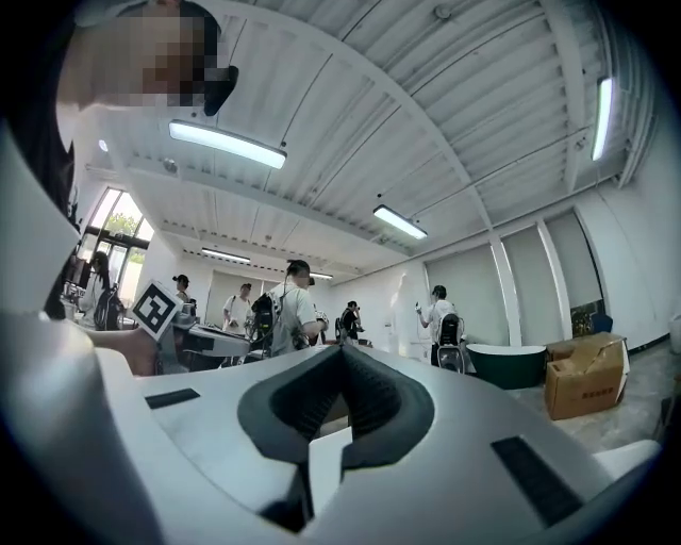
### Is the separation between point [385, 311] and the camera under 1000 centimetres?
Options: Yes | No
Yes

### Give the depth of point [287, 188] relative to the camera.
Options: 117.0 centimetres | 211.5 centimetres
211.5 centimetres

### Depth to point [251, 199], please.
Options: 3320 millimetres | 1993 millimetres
1993 millimetres

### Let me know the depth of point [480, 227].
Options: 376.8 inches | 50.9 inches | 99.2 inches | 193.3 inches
99.2 inches

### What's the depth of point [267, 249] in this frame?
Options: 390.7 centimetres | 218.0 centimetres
390.7 centimetres

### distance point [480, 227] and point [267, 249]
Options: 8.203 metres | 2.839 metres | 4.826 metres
4.826 metres

